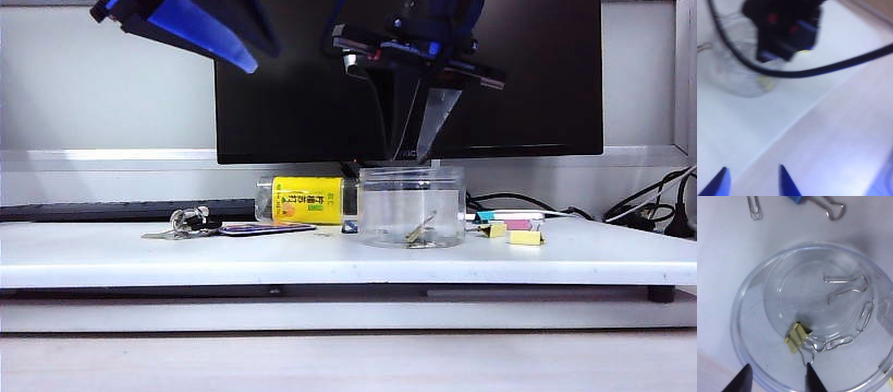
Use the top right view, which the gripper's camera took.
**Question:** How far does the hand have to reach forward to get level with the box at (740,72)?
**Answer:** 0.208 m.

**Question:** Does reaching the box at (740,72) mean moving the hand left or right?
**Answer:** Left.

